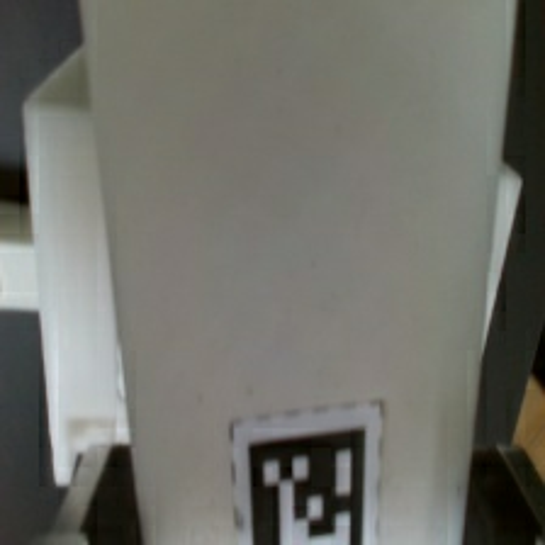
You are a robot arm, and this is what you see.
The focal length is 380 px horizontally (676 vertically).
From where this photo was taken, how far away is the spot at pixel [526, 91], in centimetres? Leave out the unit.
24.3
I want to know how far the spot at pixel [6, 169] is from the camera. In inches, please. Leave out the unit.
8.3
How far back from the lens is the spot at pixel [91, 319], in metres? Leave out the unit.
0.100
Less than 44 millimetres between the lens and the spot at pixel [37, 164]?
No.
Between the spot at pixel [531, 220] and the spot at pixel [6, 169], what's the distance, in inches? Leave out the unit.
13.0
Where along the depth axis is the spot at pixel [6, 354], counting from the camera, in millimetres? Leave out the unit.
232
